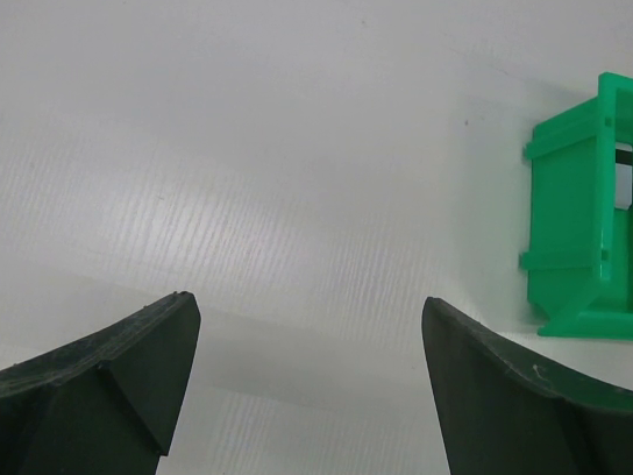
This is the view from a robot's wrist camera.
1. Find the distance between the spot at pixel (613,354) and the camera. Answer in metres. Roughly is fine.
about 0.37 metres
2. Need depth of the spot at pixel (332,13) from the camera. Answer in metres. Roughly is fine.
about 0.35 metres
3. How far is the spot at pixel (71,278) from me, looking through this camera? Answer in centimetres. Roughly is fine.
about 28 centimetres
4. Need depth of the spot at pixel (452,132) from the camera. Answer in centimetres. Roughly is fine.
about 36 centimetres
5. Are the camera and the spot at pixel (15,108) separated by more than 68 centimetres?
nope
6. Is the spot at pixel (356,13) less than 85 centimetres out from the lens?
yep
